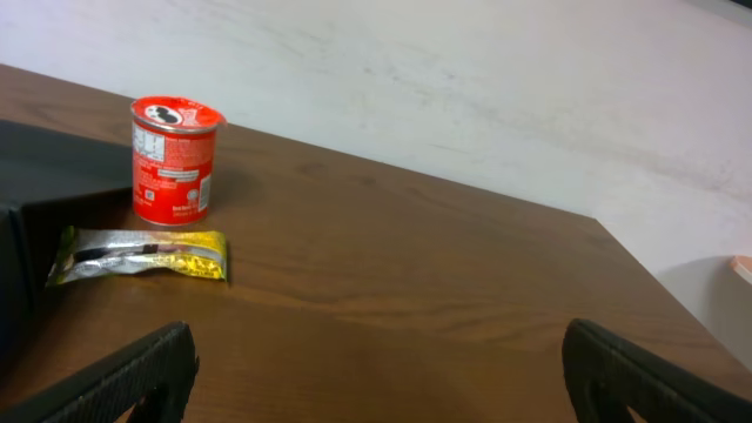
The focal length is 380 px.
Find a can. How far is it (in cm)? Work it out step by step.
Location: (176, 123)
Opposite edges: (178, 98), (178, 225)
Size in pixels = 225 − 98 = 127 px
True size ≈ 11.7 cm
Distance = focal length × true size ÷ size in pixels = 380 × 11.7 ÷ 127 = 35.0 cm
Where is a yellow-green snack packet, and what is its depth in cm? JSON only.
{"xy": [98, 253], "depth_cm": 28.2}
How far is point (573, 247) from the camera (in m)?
0.588
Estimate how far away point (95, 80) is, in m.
0.558
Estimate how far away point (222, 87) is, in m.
0.569
